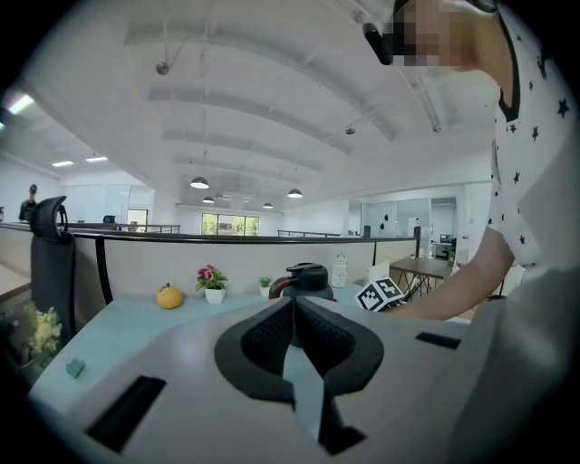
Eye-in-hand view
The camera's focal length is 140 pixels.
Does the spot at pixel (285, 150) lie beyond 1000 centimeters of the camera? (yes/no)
No
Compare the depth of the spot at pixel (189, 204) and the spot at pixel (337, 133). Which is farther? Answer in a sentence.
Of the two, the spot at pixel (189, 204) and the spot at pixel (337, 133), the farther is the spot at pixel (189, 204).
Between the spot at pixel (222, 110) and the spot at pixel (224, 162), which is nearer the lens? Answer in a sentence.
Looking at the spot at pixel (224, 162) and the spot at pixel (222, 110), what sits nearer the lens is the spot at pixel (222, 110).
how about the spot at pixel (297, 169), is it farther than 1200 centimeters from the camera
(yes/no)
No
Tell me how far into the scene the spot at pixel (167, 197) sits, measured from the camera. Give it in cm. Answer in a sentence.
The spot at pixel (167, 197) lies at roughly 410 centimeters from the camera.
